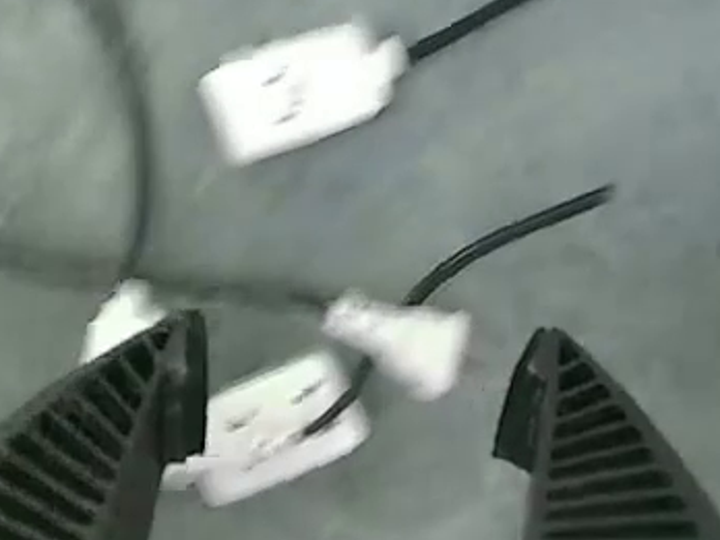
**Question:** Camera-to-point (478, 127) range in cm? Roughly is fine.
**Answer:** 30 centimeters

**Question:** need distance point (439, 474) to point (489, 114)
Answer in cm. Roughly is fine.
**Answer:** 11 centimeters

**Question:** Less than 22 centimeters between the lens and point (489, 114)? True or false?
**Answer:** false

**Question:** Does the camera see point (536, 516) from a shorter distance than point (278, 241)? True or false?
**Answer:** true

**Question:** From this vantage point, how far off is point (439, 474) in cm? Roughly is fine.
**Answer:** 30 centimeters

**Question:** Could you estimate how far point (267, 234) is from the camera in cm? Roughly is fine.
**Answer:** 29 centimeters

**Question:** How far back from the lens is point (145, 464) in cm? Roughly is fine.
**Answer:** 11 centimeters

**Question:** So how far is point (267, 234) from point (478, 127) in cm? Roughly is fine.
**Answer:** 8 centimeters

